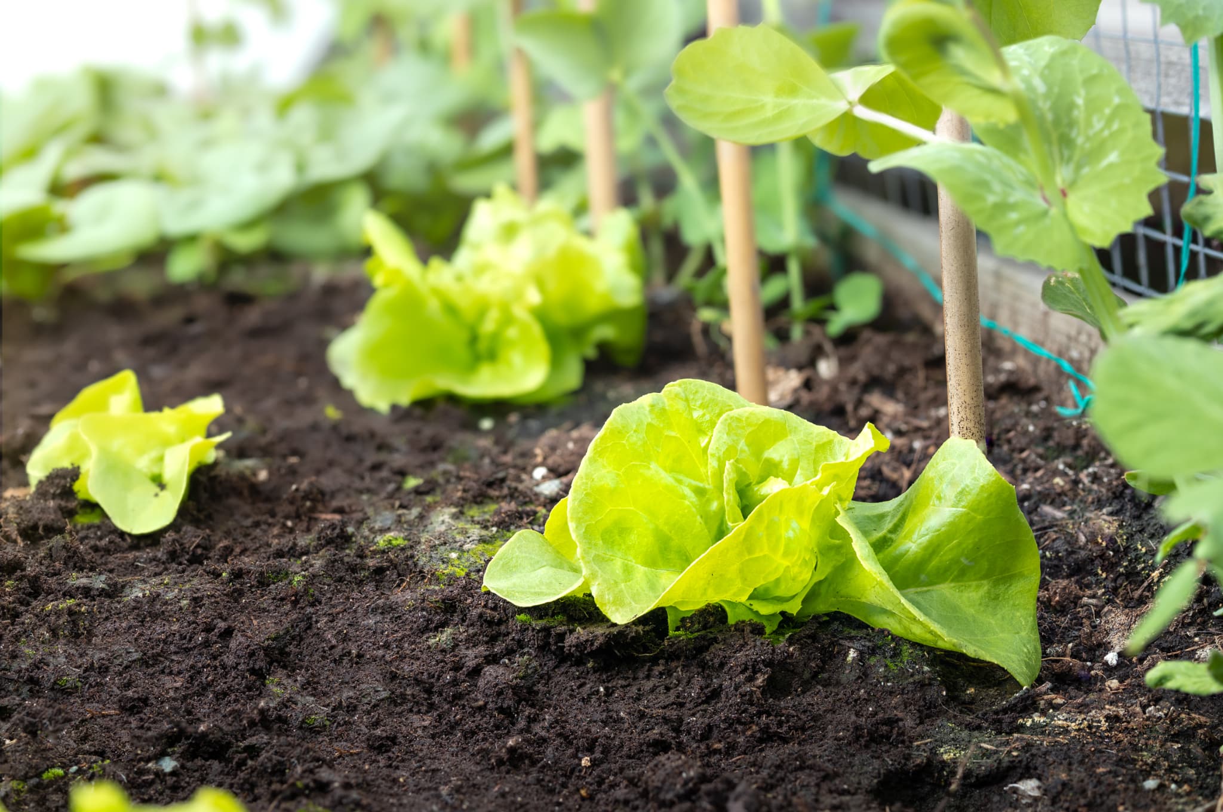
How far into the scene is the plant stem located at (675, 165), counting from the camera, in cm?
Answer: Maybe 72 centimetres.
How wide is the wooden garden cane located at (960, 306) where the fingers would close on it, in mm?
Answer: Just about 12 millimetres.
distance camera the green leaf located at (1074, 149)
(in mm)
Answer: I'd estimate 409 millimetres.
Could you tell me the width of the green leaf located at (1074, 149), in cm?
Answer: I'd put it at 6 centimetres.
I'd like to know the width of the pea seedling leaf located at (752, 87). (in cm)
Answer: That'd be about 4 centimetres.
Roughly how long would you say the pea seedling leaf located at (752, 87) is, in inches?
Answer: Around 2 inches, longest side.
